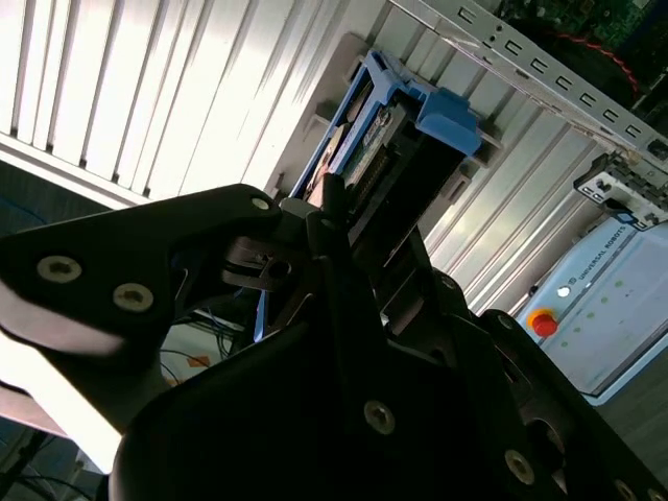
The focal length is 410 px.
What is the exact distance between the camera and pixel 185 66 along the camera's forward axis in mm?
437

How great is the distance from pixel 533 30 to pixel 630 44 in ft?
0.583

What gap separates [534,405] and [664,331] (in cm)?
63.3

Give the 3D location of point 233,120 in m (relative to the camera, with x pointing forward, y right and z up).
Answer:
(0.465, -0.113, 0.144)

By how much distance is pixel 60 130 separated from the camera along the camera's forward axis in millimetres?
476

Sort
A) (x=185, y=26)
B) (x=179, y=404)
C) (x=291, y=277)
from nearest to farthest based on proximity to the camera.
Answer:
1. (x=179, y=404)
2. (x=291, y=277)
3. (x=185, y=26)

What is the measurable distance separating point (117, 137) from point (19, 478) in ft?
2.913

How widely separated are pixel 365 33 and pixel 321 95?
0.075 metres

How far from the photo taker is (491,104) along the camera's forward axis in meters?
0.447

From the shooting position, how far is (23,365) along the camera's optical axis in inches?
2.72

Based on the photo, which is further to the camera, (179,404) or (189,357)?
(189,357)

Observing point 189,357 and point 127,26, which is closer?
point 127,26

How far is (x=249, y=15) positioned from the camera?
41.0 cm

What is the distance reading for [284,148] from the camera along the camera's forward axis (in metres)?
0.478

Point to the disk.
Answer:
(382, 132)

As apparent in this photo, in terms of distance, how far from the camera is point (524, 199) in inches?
19.75

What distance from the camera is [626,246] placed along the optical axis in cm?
49.3

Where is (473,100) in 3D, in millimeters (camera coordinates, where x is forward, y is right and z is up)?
(445, 152, 160)
